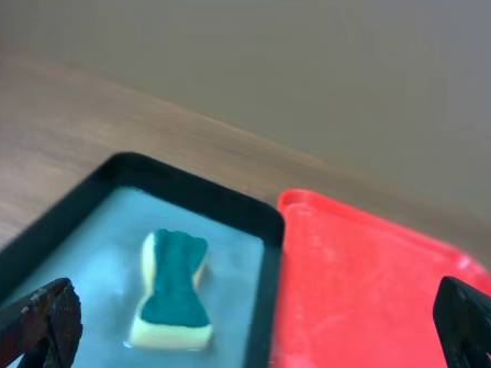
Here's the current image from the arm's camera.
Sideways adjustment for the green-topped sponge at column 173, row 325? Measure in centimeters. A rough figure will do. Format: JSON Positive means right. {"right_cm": -6}
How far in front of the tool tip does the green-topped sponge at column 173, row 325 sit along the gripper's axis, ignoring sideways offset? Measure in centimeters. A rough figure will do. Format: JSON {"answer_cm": 10}
